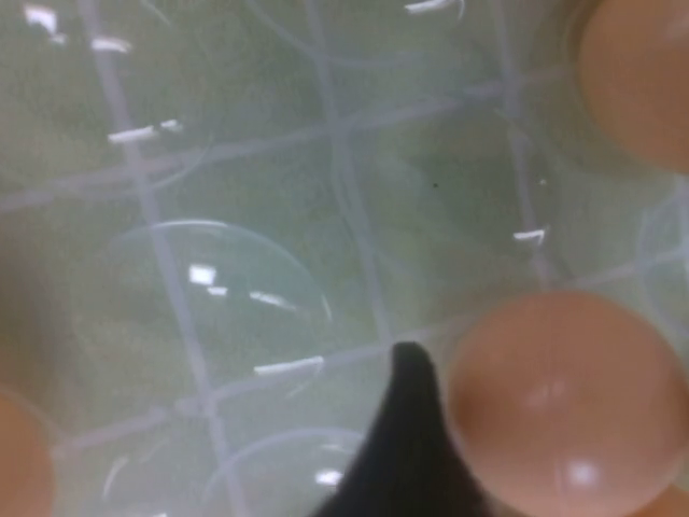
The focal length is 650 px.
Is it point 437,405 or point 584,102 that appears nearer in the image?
point 437,405

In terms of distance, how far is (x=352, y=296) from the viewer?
5.76 inches

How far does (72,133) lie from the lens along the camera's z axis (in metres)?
0.13

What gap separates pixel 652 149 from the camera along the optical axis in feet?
0.42

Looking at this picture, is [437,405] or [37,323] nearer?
[437,405]

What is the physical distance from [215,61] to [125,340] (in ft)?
0.20

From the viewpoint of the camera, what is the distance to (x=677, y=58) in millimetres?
117

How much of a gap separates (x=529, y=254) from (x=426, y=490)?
0.10m

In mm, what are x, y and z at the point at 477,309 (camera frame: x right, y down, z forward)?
(33, 10, 154)

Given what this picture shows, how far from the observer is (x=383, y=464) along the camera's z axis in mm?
75

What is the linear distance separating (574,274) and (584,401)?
0.05 m

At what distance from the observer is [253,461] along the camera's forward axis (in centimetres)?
14.6

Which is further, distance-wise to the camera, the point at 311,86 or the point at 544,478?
the point at 311,86

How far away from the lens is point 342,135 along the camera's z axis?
0.462 ft

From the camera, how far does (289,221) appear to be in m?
0.14

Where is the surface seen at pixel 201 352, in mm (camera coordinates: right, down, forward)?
(-29, 19, 140)

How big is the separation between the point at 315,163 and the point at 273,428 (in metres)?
0.06
